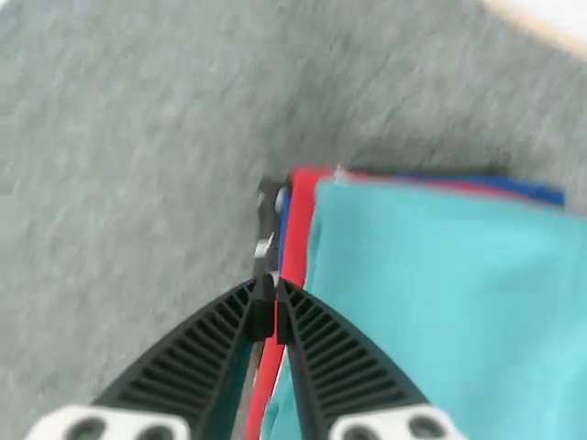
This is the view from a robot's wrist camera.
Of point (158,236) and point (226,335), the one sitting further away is point (158,236).
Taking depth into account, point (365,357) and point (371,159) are 18.7 cm apart.
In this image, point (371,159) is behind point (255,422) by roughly 6.5 cm.
